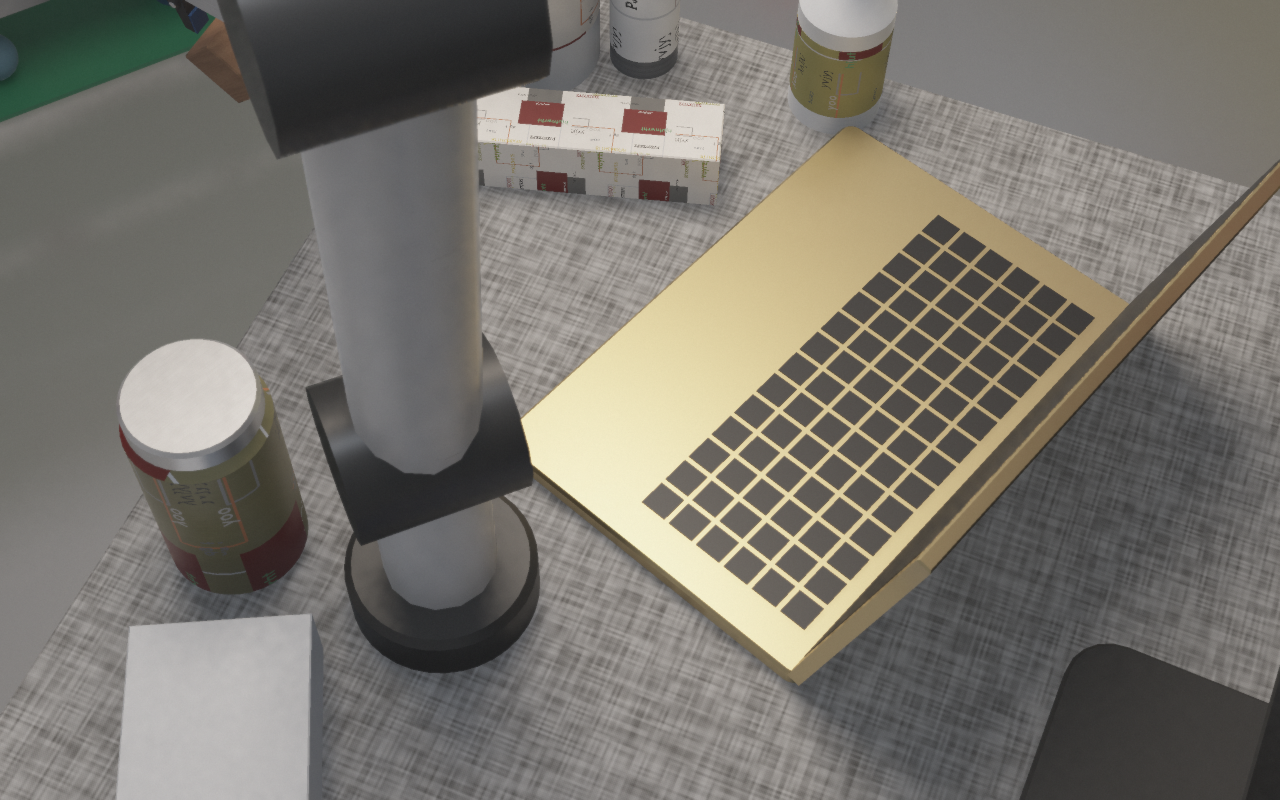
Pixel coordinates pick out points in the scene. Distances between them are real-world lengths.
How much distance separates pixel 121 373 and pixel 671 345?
3.593 feet

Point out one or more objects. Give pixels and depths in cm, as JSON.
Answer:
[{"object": "jar", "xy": [213, 465], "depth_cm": 81.5}, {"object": "box", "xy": [600, 145], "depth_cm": 103.5}]

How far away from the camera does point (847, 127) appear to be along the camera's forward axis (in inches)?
42.68

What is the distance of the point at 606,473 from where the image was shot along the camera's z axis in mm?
949

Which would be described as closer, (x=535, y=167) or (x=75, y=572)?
(x=535, y=167)

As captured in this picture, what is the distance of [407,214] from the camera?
0.57 meters

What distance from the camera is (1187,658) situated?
0.91 metres

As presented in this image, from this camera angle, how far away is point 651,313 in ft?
3.30

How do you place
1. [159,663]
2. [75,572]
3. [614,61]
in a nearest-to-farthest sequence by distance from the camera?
[159,663], [614,61], [75,572]

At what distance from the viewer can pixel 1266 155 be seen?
2.11 meters

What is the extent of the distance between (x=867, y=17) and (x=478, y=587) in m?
0.41

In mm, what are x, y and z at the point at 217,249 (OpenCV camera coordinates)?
(-481, -171, 2016)

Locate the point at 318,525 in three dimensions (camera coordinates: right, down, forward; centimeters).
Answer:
(-17.1, 6.7, 94.3)

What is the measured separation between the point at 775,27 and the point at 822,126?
3.817 feet

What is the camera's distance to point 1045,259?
1031 mm

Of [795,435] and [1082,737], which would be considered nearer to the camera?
[1082,737]

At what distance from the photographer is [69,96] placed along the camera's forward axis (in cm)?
213.9

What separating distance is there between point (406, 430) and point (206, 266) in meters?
1.35
